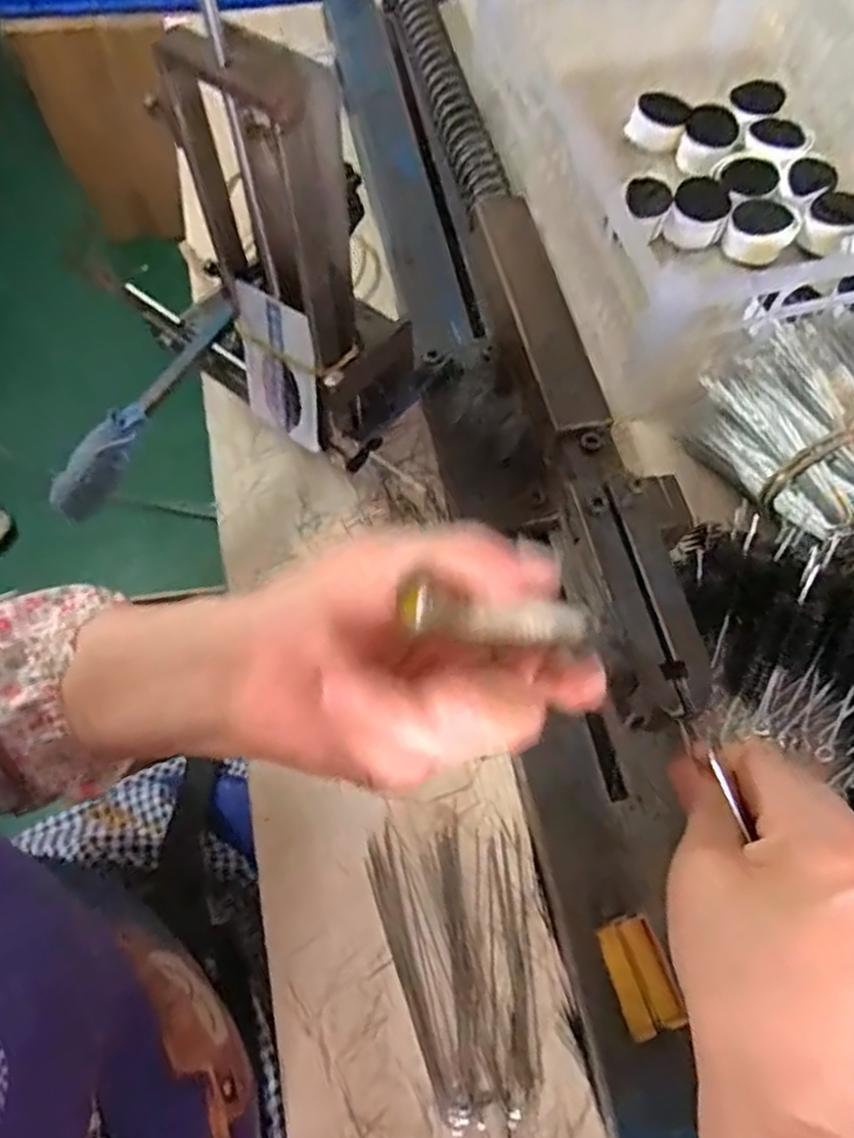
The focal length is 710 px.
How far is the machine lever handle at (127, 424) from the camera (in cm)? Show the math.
Edges: (221, 291), (62, 515)
Physical span ≈ 17.3 cm
Apparent span = √((221 - 62)² + (515 - 291)²) = 275 px
Distance from the camera = focal length · physical span / apparent span = 710 · 17.3 / 275 = 44.7 cm
